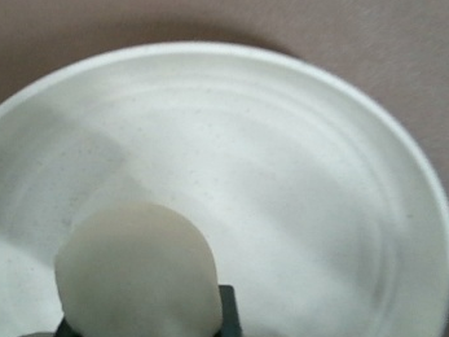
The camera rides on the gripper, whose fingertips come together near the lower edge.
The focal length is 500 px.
Check the distance from my fingertips to the plate @ (316, 201).
approx. 75 millimetres

